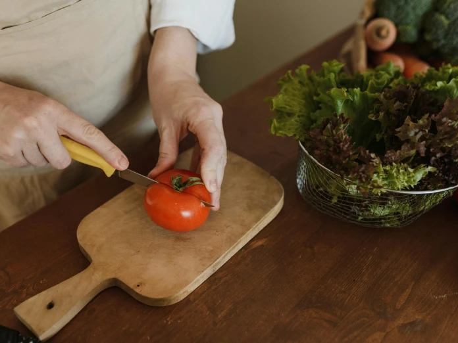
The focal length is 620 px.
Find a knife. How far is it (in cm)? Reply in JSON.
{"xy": [103, 165], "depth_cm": 64.6}
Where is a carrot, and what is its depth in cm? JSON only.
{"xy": [380, 34], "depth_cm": 82.5}
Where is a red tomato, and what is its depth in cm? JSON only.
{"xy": [177, 201], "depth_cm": 61.9}
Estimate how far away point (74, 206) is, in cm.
68.6
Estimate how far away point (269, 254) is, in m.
0.637
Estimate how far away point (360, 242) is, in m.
0.650
